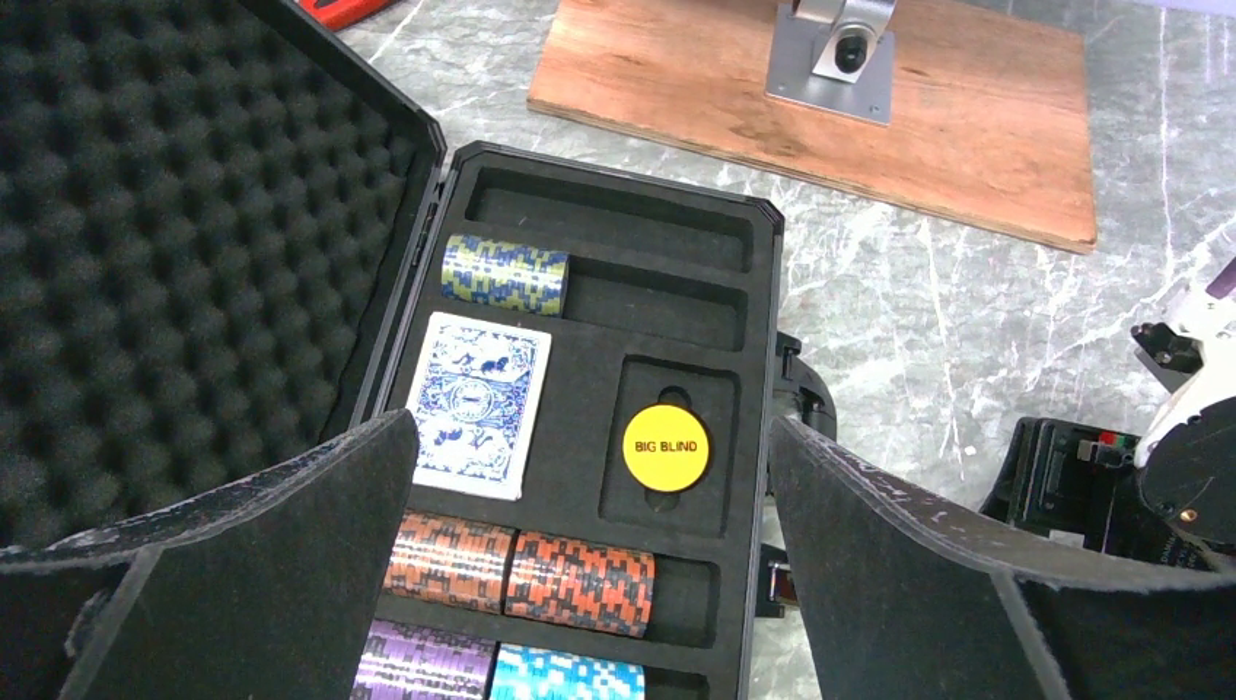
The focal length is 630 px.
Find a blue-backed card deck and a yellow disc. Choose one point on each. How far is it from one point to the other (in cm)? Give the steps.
Blue-backed card deck: pixel (483, 360), depth ≈ 33.2 cm
Yellow disc: pixel (662, 438), depth ≈ 34.9 cm
Offset across the image ≈ 10.5 cm
Depth offset = 34.9 - 33.2 = 1.7 cm
Straight-line distance = √(offset across the image² + depth offset²) = √(10.5² + 1.7²) = 10.6 cm
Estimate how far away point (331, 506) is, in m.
0.105
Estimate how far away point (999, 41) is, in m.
0.533
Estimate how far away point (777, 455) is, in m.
0.141
